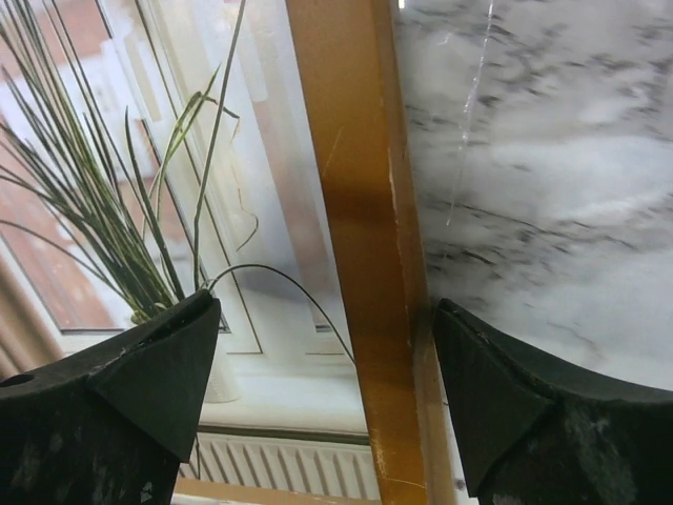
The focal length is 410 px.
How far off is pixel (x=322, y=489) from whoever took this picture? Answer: 21 centimetres.
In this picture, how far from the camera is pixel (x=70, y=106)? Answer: About 15 centimetres.
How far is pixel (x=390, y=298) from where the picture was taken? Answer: Estimated at 12 centimetres.
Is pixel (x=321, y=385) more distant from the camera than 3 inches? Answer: Yes
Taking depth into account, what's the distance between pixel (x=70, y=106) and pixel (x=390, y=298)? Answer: Roughly 13 centimetres.
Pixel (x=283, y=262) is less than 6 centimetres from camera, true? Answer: No
